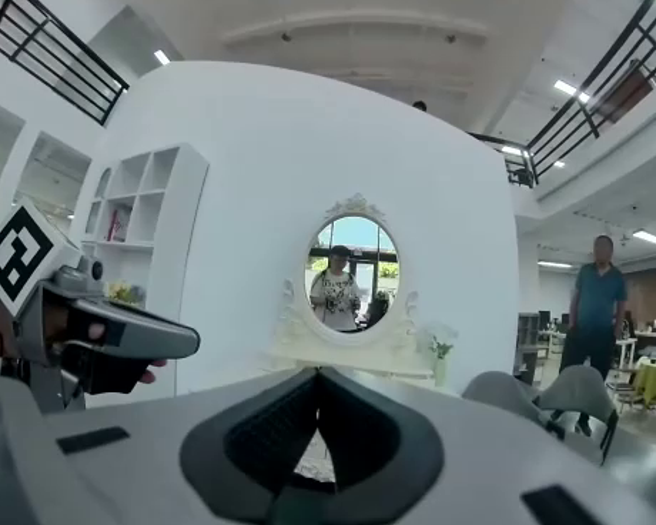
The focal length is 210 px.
[INFO] d_depth(the point at (228, 149), the point at (381, 271)): 18.6 centimetres
[INFO] proximity winner the point at (308, 89) vs the point at (139, 200): The point at (139, 200)
[INFO] distance between the point at (381, 271) and the point at (438, 87): 492.9 centimetres
[INFO] the point at (227, 330) depth value: 103.8 centimetres
